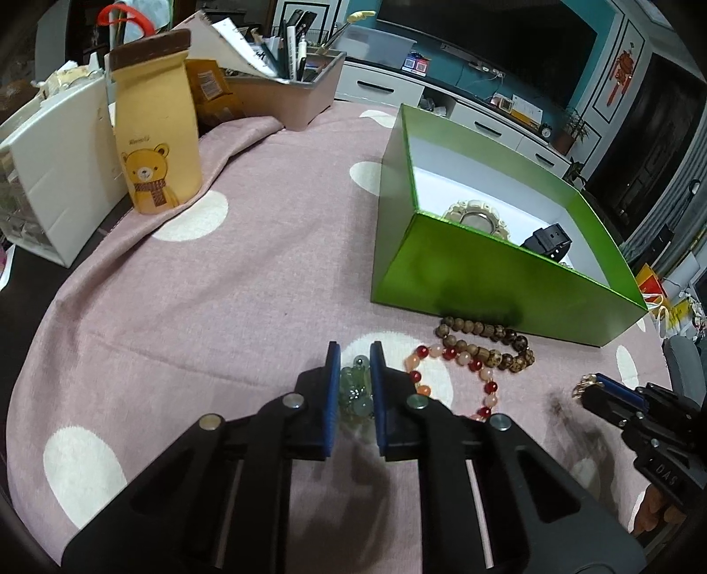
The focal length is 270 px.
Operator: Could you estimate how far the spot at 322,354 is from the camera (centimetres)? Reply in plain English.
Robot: 14.2 cm from the camera.
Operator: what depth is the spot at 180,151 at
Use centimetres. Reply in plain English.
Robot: 15.4 cm.
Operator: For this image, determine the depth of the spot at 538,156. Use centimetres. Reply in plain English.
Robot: 162.6 cm.
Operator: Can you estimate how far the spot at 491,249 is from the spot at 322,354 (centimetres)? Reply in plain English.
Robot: Roughly 10.3 cm in a straight line.
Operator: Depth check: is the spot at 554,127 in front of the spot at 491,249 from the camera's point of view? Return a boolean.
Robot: false
